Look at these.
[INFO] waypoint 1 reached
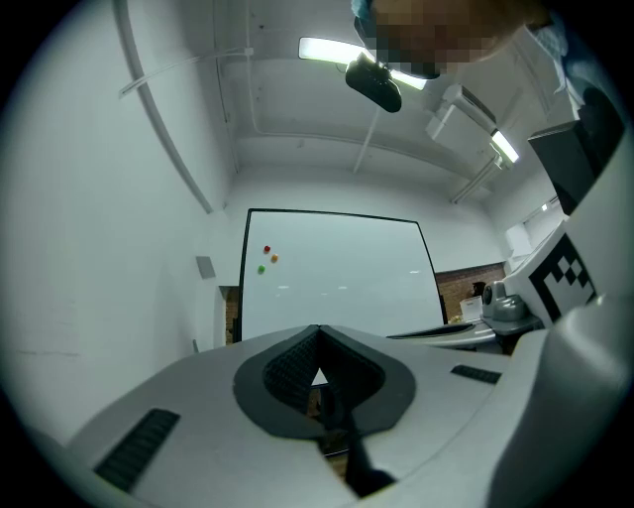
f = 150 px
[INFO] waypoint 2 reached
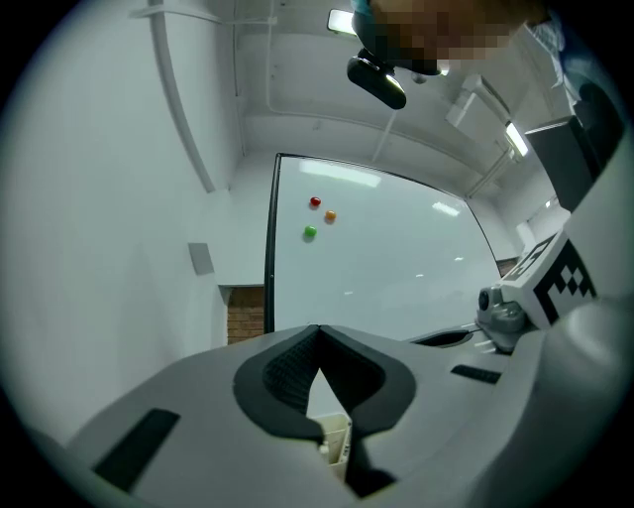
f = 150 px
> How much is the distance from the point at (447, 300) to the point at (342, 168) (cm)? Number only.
56
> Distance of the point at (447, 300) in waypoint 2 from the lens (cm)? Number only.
35
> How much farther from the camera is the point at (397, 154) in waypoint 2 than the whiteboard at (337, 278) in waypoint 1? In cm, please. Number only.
105
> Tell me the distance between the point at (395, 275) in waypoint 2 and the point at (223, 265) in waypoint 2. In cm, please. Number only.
106
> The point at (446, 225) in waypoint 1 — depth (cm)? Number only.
201
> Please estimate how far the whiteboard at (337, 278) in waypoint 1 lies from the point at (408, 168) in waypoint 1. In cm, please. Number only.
245
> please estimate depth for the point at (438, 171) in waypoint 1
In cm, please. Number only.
203
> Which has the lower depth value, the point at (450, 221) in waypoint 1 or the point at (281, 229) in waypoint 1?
point at (281, 229) in waypoint 1
